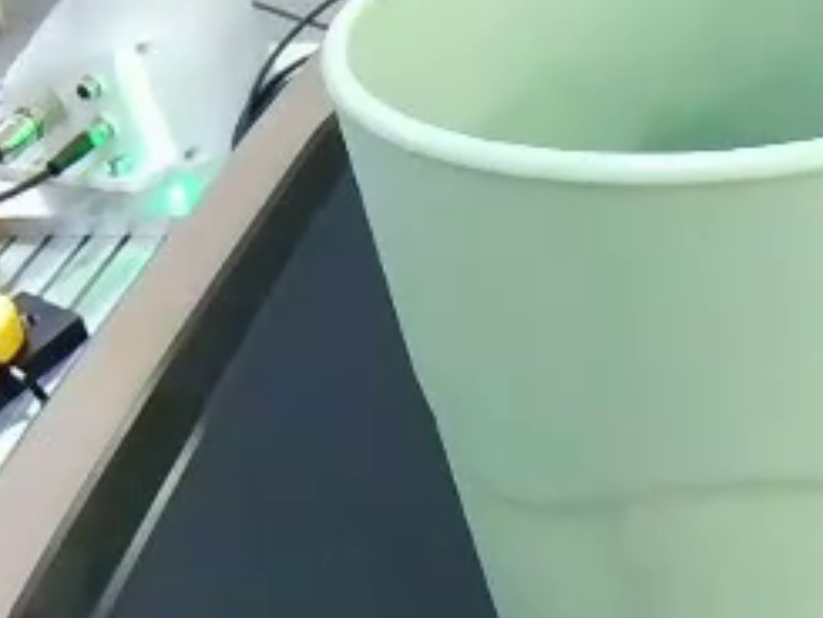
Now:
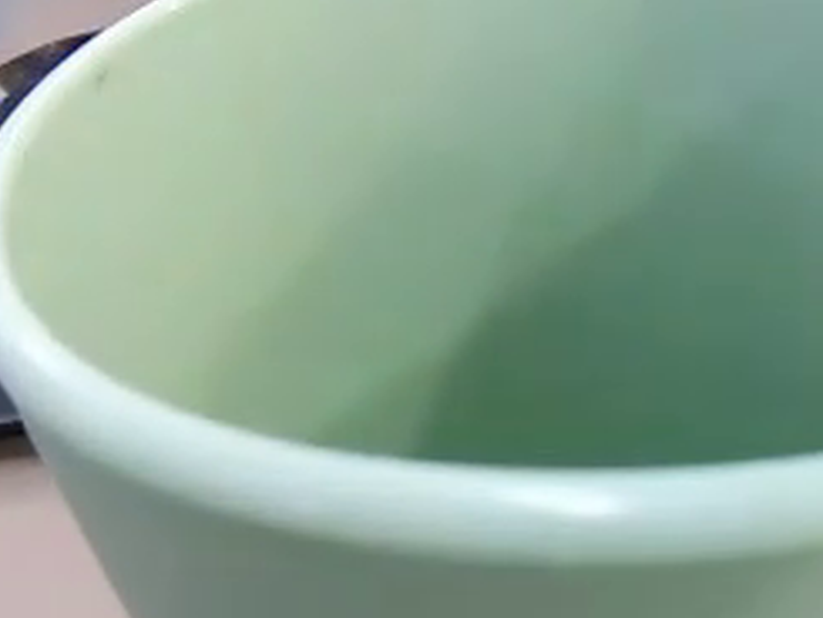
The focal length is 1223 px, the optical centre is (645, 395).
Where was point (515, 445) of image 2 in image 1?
out of view
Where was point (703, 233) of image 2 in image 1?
out of view
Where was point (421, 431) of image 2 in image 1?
out of view
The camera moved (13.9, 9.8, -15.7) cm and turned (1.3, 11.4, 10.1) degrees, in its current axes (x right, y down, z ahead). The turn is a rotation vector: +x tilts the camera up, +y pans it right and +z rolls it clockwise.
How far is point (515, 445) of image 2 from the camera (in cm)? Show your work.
In image 1: out of view, so can't triangulate
Depth ≈ 13.1 cm
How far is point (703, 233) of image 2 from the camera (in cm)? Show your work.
In image 1: out of view, so can't triangulate
Depth ≈ 11.9 cm
